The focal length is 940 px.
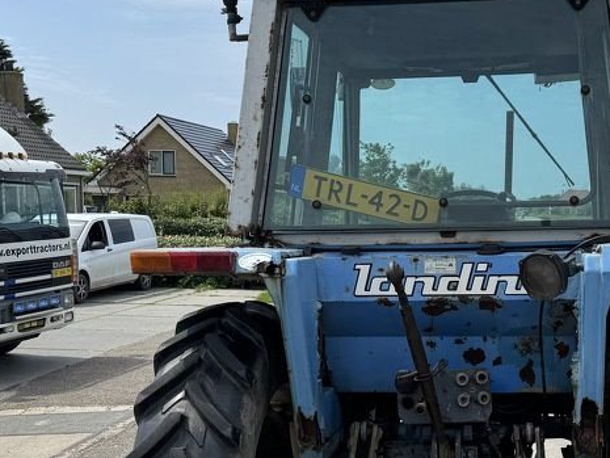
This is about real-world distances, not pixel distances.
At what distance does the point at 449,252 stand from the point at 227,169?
1635 inches

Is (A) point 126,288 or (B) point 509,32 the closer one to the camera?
(B) point 509,32

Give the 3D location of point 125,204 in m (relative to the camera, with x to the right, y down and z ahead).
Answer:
(-6.32, -0.83, 35.01)

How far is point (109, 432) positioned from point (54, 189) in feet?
16.9

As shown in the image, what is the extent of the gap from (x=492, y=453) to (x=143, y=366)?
9722mm

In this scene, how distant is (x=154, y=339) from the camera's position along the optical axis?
49.5ft

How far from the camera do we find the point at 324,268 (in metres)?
2.92

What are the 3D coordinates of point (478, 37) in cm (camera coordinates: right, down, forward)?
(60, -66, 328)

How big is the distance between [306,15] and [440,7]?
476 mm

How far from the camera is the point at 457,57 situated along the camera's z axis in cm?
332

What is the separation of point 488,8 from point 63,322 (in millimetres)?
10475

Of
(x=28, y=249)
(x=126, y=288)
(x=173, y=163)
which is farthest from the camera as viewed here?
(x=173, y=163)

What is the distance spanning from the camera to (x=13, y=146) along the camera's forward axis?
12480mm

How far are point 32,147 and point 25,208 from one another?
23164 millimetres

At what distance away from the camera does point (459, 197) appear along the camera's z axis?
3.21 metres

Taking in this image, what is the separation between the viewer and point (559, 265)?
2479 millimetres

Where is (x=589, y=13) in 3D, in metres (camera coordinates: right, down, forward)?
(0.97, -0.73, 3.19)

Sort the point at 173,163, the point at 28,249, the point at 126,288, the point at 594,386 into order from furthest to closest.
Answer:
the point at 173,163
the point at 126,288
the point at 28,249
the point at 594,386

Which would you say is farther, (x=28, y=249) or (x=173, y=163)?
(x=173, y=163)

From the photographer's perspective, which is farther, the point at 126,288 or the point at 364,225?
the point at 126,288

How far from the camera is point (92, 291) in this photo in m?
22.5

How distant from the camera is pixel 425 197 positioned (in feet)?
10.6

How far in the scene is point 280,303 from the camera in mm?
2788
